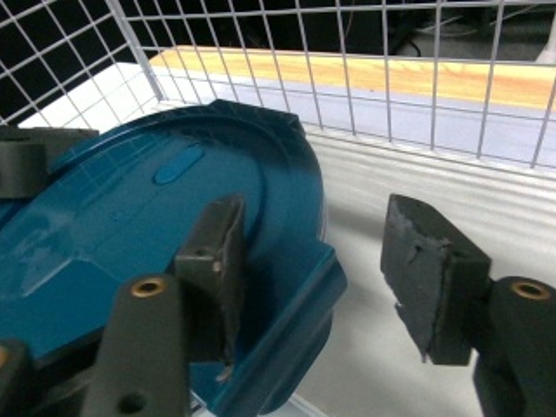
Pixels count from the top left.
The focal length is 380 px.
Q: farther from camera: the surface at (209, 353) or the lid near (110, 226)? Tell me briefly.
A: That's the lid near (110, 226).
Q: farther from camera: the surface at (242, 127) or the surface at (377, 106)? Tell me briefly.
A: That's the surface at (377, 106).
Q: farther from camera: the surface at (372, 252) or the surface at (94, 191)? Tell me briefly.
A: That's the surface at (372, 252).
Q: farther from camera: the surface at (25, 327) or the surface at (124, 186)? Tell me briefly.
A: That's the surface at (124, 186).
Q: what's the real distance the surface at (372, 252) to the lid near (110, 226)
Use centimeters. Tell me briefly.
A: They're about 11.6 cm apart.
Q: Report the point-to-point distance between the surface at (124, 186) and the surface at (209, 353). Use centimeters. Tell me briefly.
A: Roughly 10.3 cm in a straight line.
